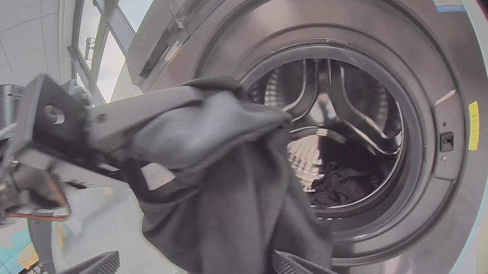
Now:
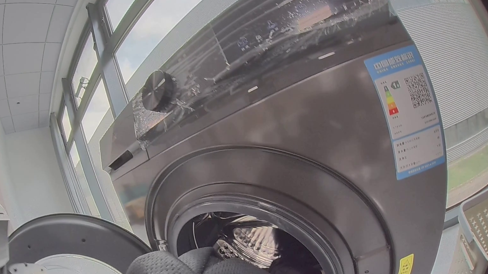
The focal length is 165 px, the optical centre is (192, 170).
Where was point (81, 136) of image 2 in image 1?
[99, 98]
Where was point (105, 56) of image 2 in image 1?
[108, 8]
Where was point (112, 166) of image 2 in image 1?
[143, 74]
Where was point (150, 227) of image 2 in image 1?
hidden
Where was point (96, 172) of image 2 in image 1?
hidden
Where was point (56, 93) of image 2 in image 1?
[65, 63]
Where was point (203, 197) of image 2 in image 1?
[261, 56]
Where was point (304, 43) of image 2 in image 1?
out of view
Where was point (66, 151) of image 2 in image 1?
hidden
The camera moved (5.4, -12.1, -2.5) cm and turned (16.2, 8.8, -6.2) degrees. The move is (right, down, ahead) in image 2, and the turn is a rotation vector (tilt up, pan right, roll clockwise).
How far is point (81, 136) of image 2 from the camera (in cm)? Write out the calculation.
In image 1: (99, 98)
Lens distortion: too large to triangulate
Estimated depth ≈ 227.1 cm
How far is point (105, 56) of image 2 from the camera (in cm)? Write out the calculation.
In image 1: (108, 8)
Lens distortion: too large to triangulate
Estimated depth ≈ 131.4 cm
